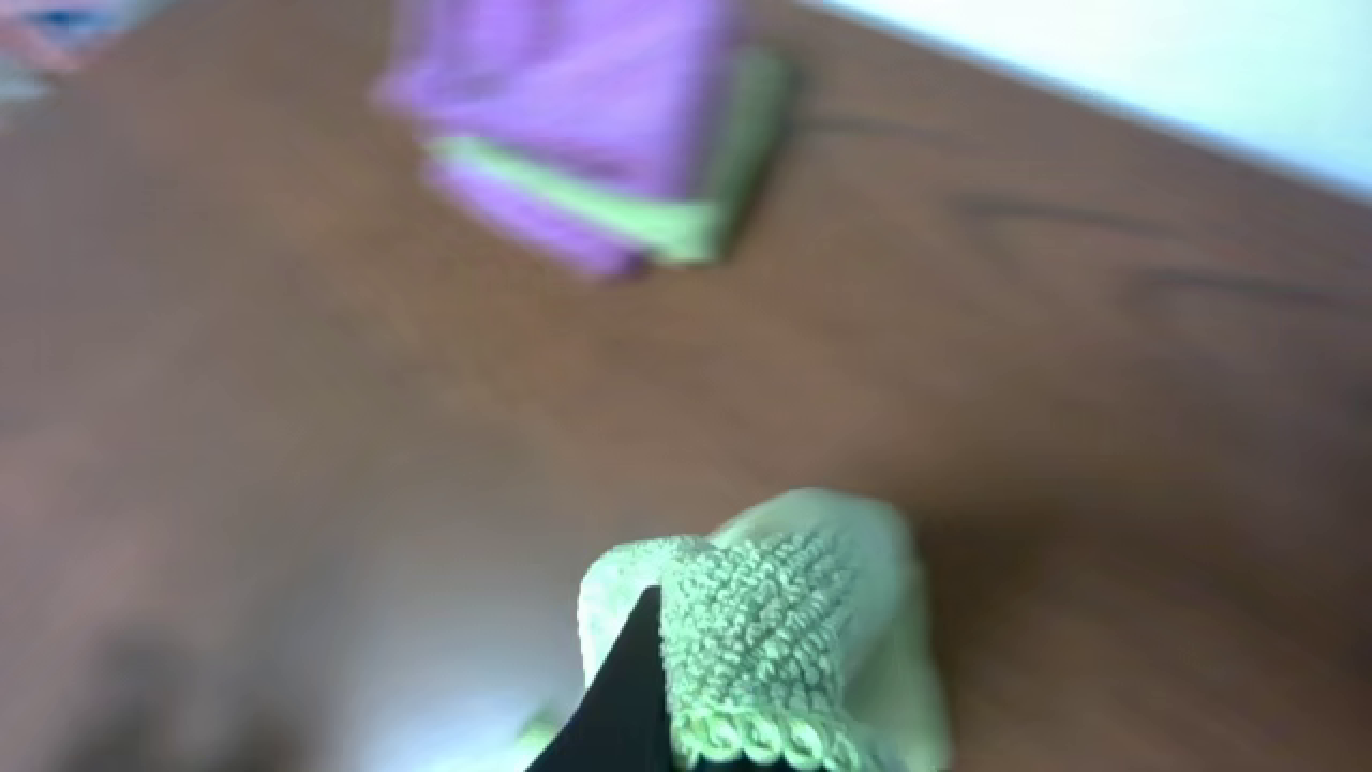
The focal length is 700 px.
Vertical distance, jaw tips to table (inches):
8.7
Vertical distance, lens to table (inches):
12.6
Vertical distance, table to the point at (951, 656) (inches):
0.0
